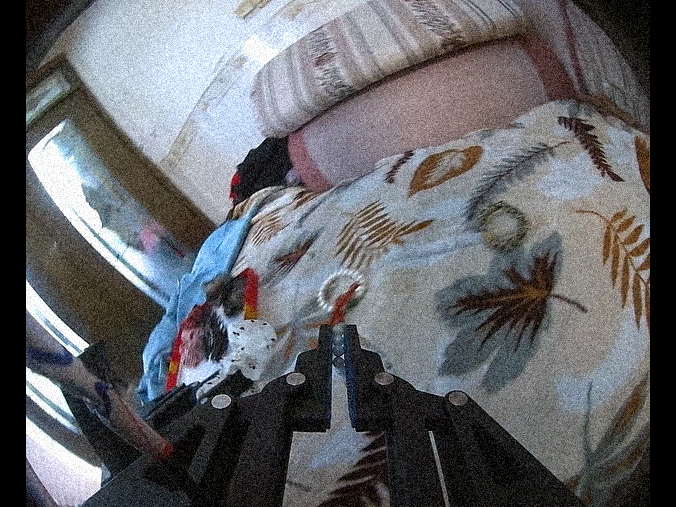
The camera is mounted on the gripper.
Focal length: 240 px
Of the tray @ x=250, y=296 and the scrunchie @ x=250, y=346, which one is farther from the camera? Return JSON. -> {"result": "tray"}
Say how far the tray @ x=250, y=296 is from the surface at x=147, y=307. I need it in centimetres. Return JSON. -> {"result_cm": 95.5}
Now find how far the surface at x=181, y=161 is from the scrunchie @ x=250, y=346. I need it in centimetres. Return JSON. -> {"result_cm": 138.9}
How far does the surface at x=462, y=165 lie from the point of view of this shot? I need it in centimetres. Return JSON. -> {"result_cm": 31.9}
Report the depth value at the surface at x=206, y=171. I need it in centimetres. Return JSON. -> {"result_cm": 110.6}
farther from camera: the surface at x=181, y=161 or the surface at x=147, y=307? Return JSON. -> {"result": "surface at x=181, y=161"}
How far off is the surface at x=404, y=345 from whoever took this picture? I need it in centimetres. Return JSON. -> {"result_cm": 21.0}
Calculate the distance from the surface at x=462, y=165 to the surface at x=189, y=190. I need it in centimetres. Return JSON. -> {"result_cm": 140.3}
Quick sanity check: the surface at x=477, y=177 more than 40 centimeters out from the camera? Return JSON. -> {"result": false}
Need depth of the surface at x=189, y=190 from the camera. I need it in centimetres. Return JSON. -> {"result_cm": 118.3}
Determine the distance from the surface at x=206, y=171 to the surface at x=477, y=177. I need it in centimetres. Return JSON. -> {"result_cm": 128.9}
